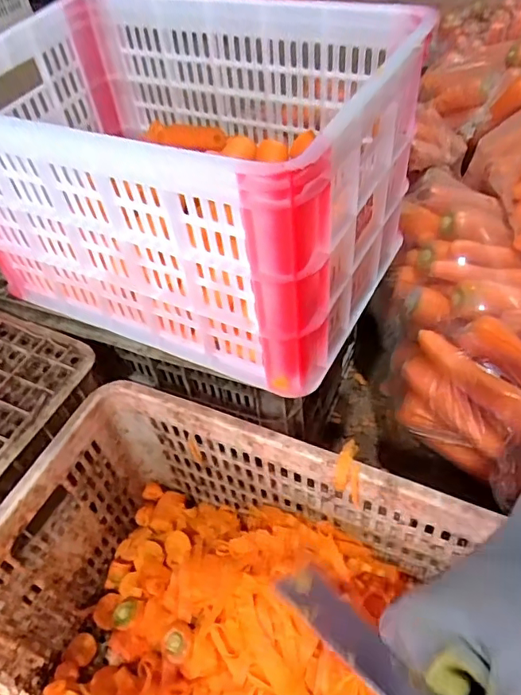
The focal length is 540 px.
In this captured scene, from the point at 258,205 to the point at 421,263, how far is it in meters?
0.451

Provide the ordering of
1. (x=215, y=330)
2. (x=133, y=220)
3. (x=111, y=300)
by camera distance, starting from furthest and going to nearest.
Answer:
(x=111, y=300) → (x=215, y=330) → (x=133, y=220)

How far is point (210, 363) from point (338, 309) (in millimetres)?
165

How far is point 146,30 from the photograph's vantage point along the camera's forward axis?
2.405 feet

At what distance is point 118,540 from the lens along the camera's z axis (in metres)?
0.738

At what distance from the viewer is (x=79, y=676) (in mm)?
650

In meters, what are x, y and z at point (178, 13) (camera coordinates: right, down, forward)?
(-0.104, -0.420, 0.695)

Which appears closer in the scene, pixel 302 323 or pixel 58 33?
pixel 302 323

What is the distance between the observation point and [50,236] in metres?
0.630

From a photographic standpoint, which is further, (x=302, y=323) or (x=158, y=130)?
(x=158, y=130)

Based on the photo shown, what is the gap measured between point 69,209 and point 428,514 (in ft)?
1.594

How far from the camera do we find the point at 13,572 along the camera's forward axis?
55.8cm

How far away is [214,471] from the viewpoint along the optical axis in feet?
2.221

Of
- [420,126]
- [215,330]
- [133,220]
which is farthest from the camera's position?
[420,126]

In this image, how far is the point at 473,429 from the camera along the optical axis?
28.22 inches

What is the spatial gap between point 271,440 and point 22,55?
57.8cm

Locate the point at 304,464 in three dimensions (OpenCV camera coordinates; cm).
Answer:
(4.6, 12.4, 56.0)

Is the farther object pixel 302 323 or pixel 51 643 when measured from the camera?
pixel 51 643

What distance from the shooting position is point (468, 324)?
0.732 m

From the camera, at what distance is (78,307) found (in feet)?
2.337

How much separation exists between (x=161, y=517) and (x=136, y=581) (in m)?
0.092

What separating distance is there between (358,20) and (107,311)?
0.442 metres

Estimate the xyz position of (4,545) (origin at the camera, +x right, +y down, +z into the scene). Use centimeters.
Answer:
(-26.5, 20.6, 53.6)
